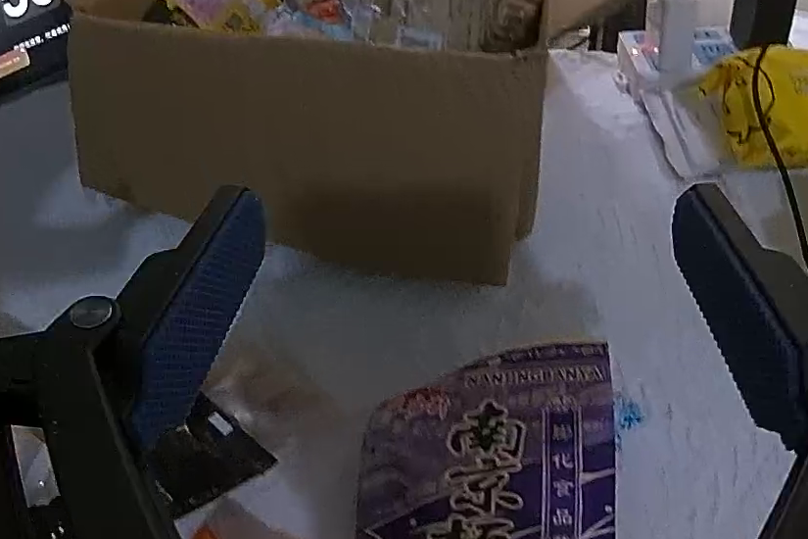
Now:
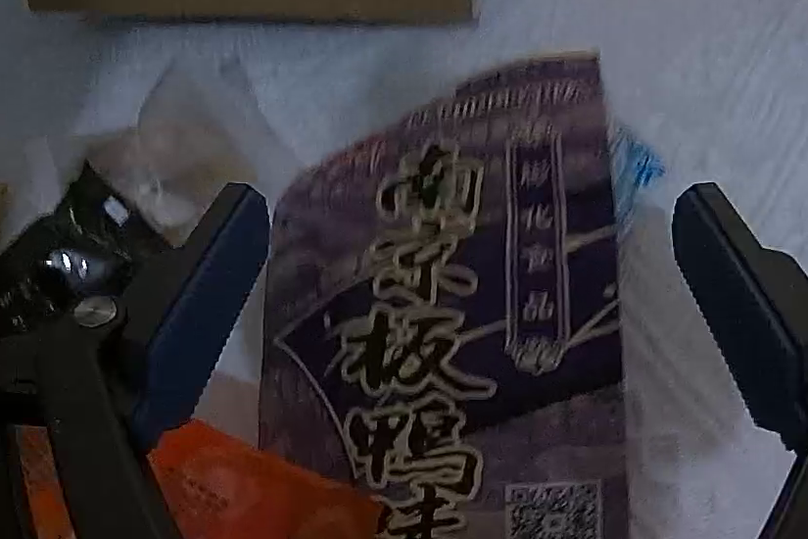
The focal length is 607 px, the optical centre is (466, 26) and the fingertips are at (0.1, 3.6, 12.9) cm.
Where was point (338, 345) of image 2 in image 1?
[424, 538]
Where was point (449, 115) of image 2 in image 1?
[497, 380]
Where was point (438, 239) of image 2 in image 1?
[495, 473]
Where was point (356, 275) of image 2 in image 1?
[435, 494]
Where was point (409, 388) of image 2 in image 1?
out of view
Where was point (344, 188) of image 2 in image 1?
[420, 429]
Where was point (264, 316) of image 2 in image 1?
[356, 510]
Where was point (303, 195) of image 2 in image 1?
[386, 430]
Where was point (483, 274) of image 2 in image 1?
[526, 497]
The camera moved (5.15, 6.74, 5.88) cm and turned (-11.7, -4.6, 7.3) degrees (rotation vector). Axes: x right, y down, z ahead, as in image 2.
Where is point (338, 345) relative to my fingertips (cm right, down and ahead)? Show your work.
Match in image 1: (424, 538)
Lens distortion: too large to triangulate
Depth ~ 13.2 cm
Right of the camera ~ -3.2 cm
Down from the camera ~ 7.8 cm
Offset = (right, down, depth) - fingertips = (-3.2, 7.8, 13.2) - (0.1, 3.6, 12.9) = (-3.3, 4.2, 0.3) cm
Would closing now pinch that exact spot? no
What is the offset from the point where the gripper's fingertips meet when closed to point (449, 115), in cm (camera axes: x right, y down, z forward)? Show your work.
Match in image 1: (497, 380)
Lens distortion: too large to triangulate
Depth ~ 17.8 cm
Right of the camera = (x - centre x) * depth / focal length = (449 - 466) * 17.8 / 607 = -0.5 cm
Down from the camera = (y - centre y) * depth / focal length = (115 - 26) * 17.8 / 607 = 2.6 cm
Offset = (right, down, depth) - fingertips = (-0.5, 2.6, 17.8) - (0.1, 3.6, 12.9) = (-0.6, -1.0, 4.9) cm
Would closing now pinch that exact spot? no
